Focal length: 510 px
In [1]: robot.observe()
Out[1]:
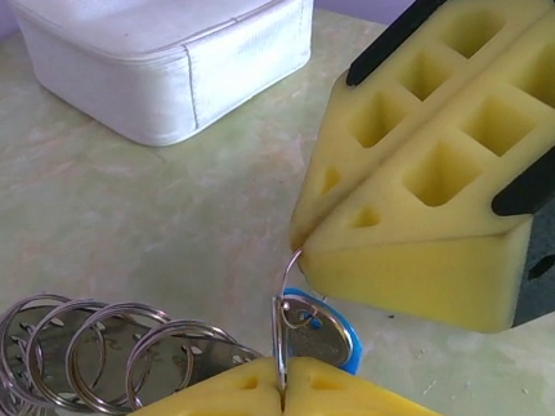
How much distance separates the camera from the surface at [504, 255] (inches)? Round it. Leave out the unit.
3

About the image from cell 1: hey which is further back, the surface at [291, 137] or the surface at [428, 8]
surface at [291, 137]

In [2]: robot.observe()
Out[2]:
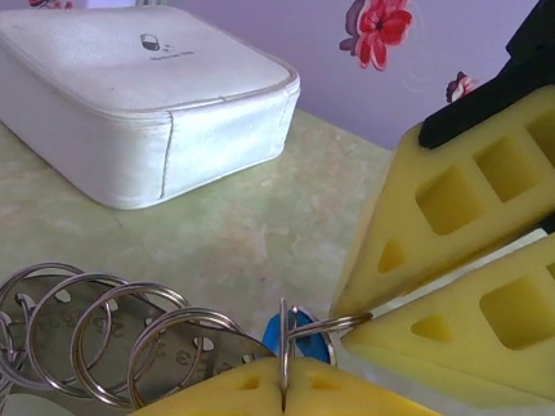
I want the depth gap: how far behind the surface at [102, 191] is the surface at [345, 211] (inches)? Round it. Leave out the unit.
4

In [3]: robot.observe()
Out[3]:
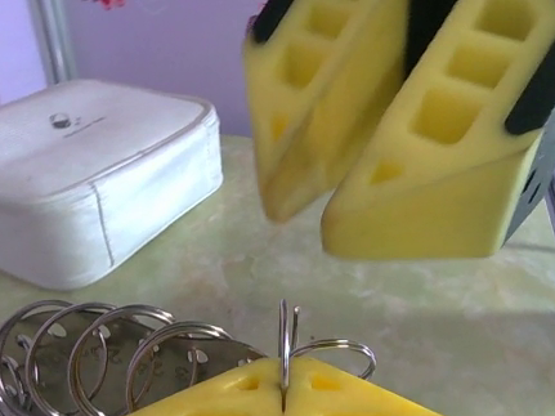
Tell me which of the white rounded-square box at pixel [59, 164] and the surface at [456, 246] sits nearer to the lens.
surface at [456, 246]

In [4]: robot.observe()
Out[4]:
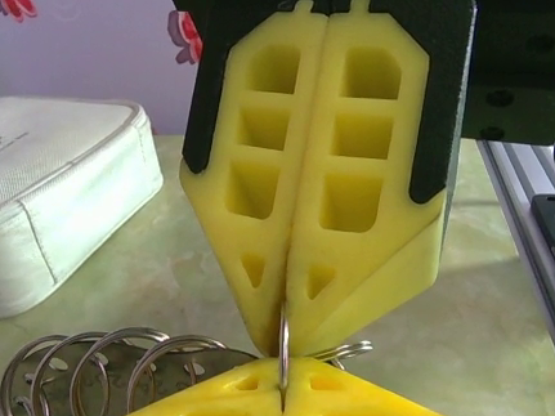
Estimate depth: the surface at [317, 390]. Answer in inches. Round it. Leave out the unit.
3

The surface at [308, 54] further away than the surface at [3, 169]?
no

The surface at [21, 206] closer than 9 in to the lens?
no

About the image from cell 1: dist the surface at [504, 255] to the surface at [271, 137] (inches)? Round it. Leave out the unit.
16

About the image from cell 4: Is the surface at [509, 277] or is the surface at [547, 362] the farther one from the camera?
surface at [509, 277]

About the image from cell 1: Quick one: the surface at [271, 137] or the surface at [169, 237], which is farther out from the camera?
surface at [271, 137]

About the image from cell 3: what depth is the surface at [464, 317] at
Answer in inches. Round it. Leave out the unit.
16

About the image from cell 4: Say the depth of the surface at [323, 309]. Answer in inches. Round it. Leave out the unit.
3

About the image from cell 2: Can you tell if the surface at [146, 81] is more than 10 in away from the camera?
yes

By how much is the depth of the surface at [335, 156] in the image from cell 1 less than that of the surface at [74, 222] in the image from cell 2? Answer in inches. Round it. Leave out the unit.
12

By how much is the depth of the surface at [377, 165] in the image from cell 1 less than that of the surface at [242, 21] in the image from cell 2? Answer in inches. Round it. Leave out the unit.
26

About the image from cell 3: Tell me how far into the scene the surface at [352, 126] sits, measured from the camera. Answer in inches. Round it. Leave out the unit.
5

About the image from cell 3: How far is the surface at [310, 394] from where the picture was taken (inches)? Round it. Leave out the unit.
3

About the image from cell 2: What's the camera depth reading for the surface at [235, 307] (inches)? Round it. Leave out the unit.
15

